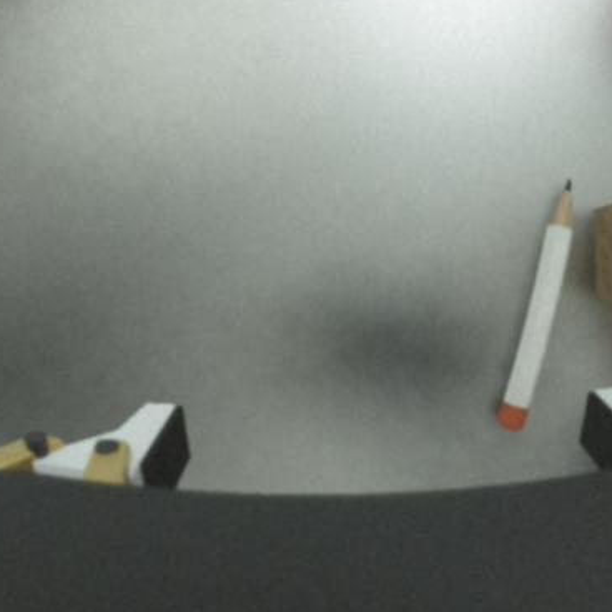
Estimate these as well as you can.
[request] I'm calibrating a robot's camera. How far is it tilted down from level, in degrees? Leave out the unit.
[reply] 80
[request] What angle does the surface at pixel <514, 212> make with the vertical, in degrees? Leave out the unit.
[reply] 90
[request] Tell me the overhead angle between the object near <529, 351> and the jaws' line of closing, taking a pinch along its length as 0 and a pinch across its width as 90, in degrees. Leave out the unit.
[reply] 75
